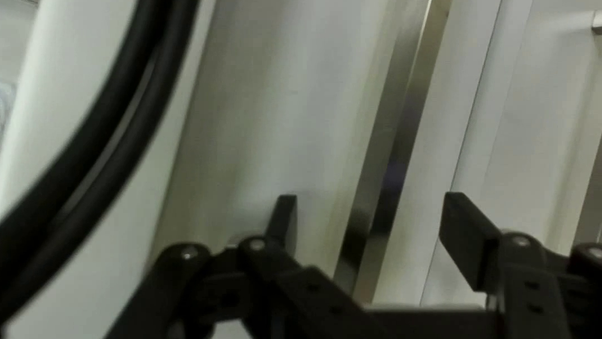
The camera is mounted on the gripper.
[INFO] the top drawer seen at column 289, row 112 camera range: 15.7 centimetres
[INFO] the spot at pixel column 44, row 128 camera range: 9.3 centimetres
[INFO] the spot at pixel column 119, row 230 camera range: 11.0 centimetres
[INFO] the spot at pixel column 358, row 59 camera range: 17.0 centimetres
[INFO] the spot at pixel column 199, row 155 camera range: 14.1 centimetres
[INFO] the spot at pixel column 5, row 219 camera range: 8.5 centimetres
